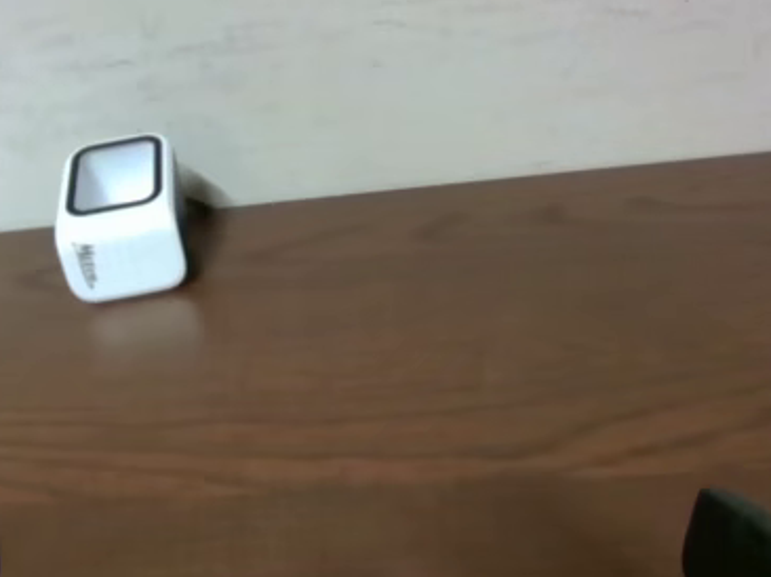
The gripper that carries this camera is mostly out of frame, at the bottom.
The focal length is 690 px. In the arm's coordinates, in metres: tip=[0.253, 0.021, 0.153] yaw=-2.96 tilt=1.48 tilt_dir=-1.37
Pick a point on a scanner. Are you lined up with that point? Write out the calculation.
Scanner: pixel (123, 217)
Spot straight below the gripper: below the picture
Gap right in the picture ≈ -0.166 m
Gap up in the picture ≈ 0.377 m
Picture right, in the arm's axes = (cos(yaw), sin(yaw)) = (cos(-2.96), sin(-2.96)) = (-0.984, -0.181)
Picture up, in the arm's axes = (-sin(yaw), cos(yaw)) = (0.181, -0.984)
Move = gap right * picture right + gap up * picture up = -0.166 * (-0.984, -0.181) + 0.377 * (0.181, -0.984) = (0.232, -0.341) m
Target = tip + move = (0.253, 0.021) + (0.232, -0.341) = (0.485, -0.320) m
Distance to move = sqrt(0.232^2 + (-0.341)^2) = 0.412 m
Lined up (within 0.02 m)? 0.412 >= 0.02, so no
